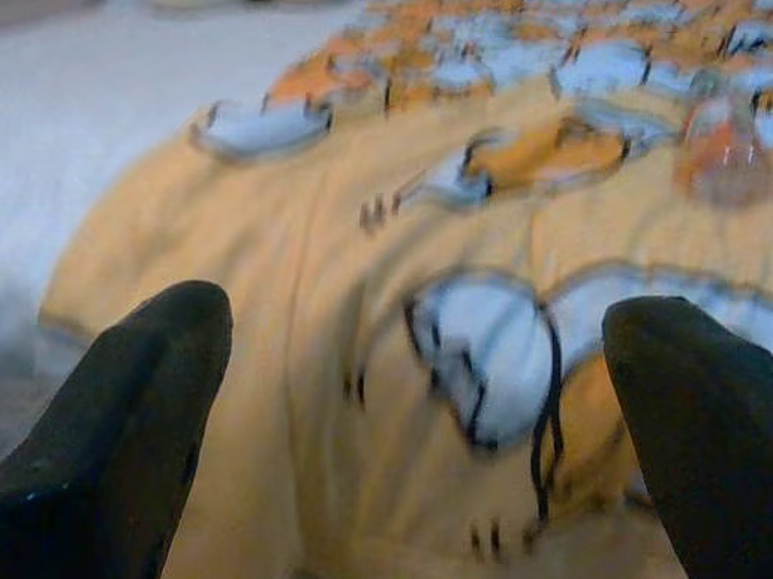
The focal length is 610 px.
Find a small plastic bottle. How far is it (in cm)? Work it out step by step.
Location: (727, 166)
Edges: (683, 133), (765, 147)
Size in the image = sqrt((765 - 683)**2 + (147 - 133)**2) = 83 px
Physical size ~ 6.2 cm
Depth = focal length * physical size / size in the image = 610 * 6.2 / 83 = 45.6 cm
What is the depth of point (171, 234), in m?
0.44
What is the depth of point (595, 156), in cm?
48.6
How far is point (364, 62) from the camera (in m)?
0.82
